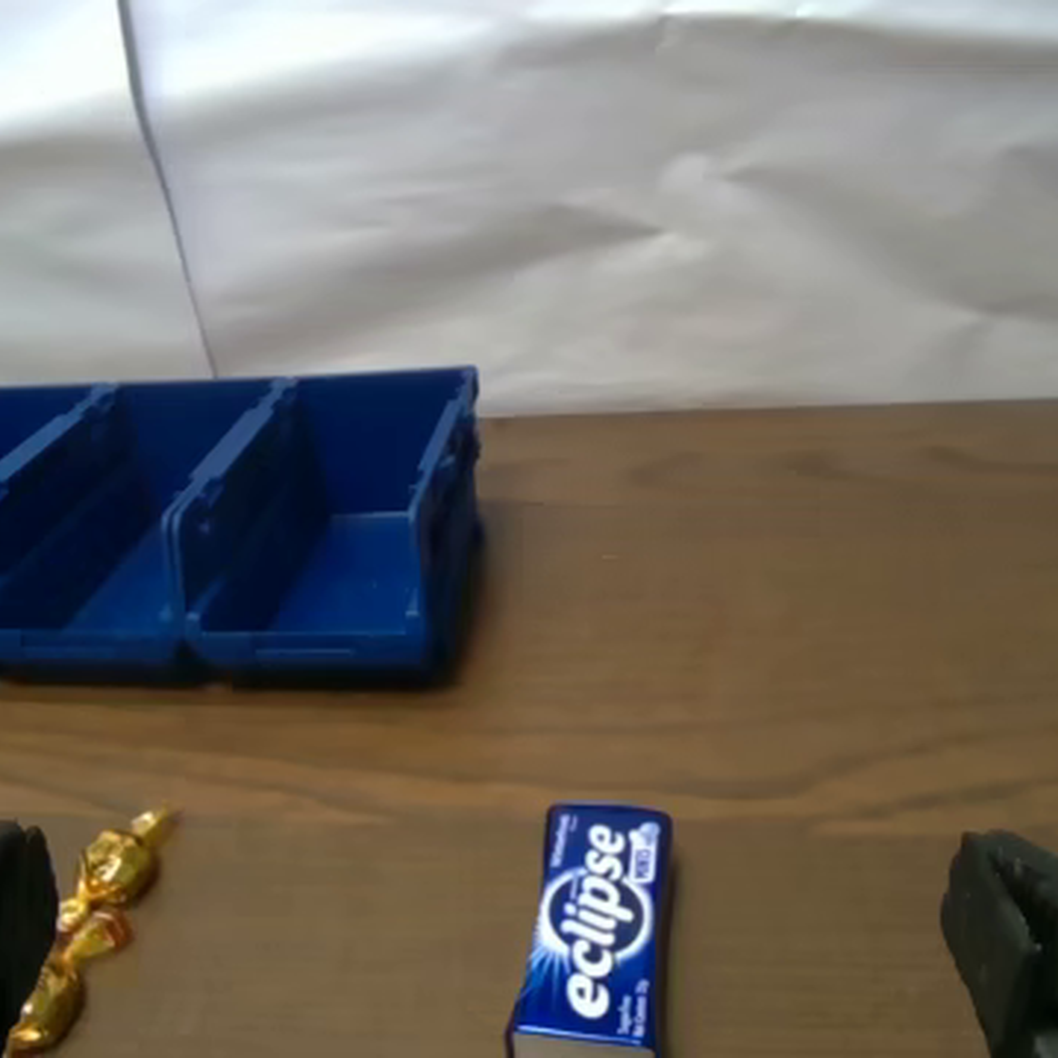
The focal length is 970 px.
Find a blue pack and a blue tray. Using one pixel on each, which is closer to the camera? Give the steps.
Blue pack: at (589, 1009), depth ≈ 24.1 cm
Blue tray: at (171, 524), depth ≈ 37.0 cm
Depths: 24.1 < 37.0
Closer: blue pack
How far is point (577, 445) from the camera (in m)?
0.58
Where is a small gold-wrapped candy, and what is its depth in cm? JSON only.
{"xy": [119, 865], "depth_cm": 31.2}
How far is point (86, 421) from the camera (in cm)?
47.3
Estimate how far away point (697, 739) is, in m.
0.35
